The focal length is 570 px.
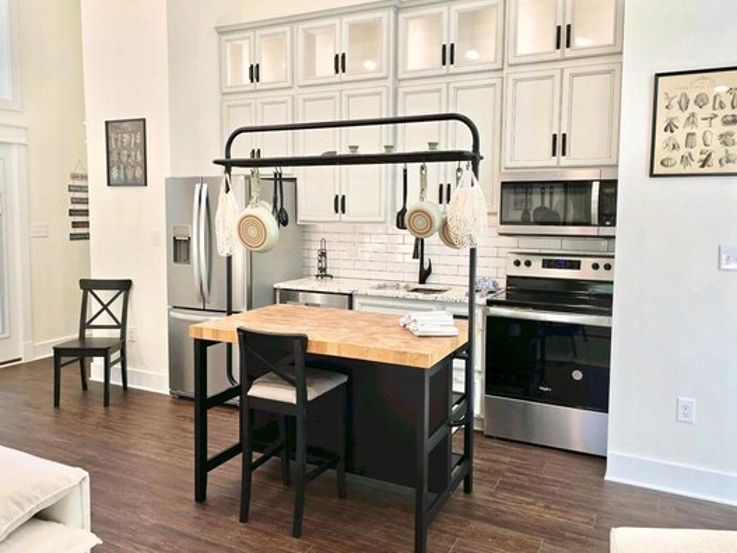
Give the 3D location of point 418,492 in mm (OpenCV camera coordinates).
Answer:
(217, 932, 2531)

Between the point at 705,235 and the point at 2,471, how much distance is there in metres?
3.27

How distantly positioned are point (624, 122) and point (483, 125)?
40.7 inches

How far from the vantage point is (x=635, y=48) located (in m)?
3.10

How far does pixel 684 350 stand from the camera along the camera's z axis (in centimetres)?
314

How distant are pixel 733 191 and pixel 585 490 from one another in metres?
1.76

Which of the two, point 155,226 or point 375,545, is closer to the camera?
point 375,545

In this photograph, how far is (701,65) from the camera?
2968mm

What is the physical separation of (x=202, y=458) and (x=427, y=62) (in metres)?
3.08

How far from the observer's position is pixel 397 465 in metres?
3.04

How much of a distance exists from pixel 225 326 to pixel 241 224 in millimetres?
550

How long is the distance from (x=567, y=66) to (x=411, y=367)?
2273 mm

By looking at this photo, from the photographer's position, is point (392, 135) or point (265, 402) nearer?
point (265, 402)

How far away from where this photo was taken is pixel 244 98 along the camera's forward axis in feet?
15.8

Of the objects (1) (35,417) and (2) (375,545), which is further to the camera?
(1) (35,417)

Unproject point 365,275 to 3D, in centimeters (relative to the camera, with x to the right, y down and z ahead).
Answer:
(-3, -1, 490)

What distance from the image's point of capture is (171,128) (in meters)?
4.55

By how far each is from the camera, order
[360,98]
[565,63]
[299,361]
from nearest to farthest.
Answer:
[299,361]
[565,63]
[360,98]

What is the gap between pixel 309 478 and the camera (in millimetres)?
2825

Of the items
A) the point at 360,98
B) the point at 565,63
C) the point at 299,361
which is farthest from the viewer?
the point at 360,98

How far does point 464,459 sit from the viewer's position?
3.13 metres

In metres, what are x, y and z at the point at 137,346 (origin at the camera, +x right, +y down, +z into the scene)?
(-1.99, 0.60, 4.95)

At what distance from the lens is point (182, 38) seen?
4573 mm
